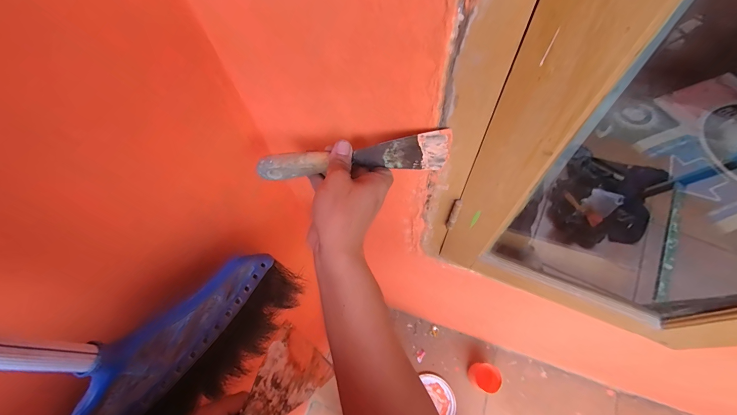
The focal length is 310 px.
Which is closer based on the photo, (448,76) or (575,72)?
(575,72)

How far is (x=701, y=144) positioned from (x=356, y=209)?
4.459 ft

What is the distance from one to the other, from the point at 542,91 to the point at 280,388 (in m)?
0.405

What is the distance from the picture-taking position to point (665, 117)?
3.577ft

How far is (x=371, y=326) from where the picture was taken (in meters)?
0.270

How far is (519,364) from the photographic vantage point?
1137 mm

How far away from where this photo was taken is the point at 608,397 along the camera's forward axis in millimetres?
1066

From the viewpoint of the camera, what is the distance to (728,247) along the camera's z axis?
1398 millimetres

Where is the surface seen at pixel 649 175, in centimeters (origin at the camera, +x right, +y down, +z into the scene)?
(125.4, -14.3, 140.5)

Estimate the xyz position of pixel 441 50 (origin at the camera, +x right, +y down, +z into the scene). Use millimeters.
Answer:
(54, -117, 236)

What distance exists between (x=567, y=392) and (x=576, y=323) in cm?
24.1

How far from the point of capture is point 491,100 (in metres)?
0.260

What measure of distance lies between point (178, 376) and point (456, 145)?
38.3 centimetres

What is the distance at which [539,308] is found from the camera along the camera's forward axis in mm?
1140

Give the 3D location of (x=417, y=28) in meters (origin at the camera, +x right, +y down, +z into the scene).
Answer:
(0.036, -0.129, 0.227)

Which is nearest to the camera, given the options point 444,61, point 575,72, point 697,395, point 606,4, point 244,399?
point 606,4

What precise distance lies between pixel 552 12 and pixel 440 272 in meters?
1.157

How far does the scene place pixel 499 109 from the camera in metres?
0.264

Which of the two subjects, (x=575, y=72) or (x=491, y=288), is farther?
(x=491, y=288)

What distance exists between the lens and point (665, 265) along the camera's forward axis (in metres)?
1.099

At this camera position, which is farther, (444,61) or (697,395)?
(697,395)

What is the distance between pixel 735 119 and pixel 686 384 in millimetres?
904

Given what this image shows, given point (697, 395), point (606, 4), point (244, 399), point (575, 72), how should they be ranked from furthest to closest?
point (697, 395) → point (244, 399) → point (575, 72) → point (606, 4)
